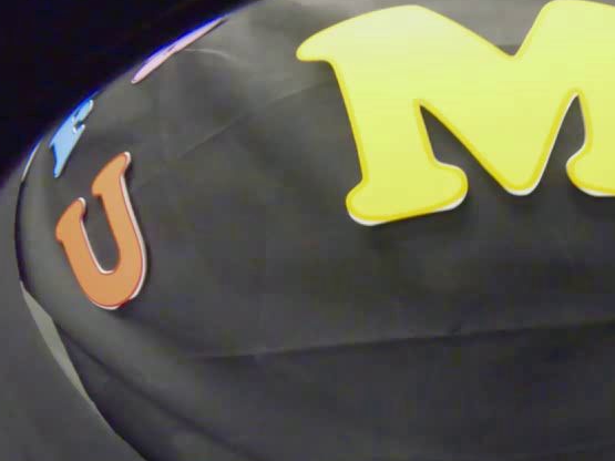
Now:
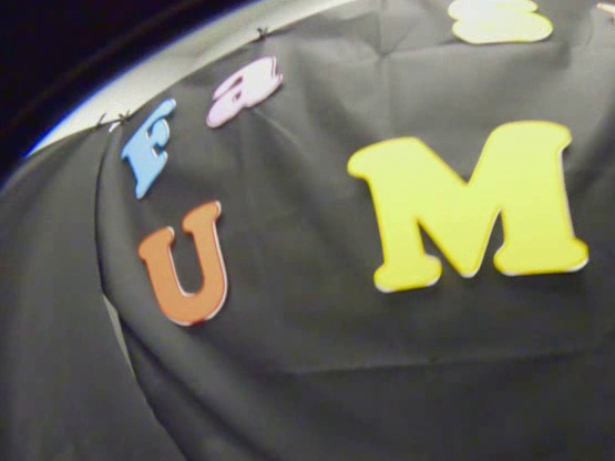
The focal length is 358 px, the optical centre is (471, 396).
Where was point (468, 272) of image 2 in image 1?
[519, 186]
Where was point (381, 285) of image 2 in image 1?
[360, 215]
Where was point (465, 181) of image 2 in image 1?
[510, 52]
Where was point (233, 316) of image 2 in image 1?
[160, 289]
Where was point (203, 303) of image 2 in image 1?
[124, 278]
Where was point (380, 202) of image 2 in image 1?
[352, 90]
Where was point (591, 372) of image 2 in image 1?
out of view
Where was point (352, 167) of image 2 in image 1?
[305, 51]
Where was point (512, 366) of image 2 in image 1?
[577, 335]
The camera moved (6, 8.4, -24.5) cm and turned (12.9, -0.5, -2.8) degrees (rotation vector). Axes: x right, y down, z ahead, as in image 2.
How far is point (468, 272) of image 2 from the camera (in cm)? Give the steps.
Same point in image 1: (519, 186)
Lens distortion: too large to triangulate
Estimated depth ≈ 56.3 cm
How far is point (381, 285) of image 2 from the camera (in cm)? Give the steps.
Same point in image 1: (360, 215)
Lens distortion: too large to triangulate
Estimated depth ≈ 59.1 cm
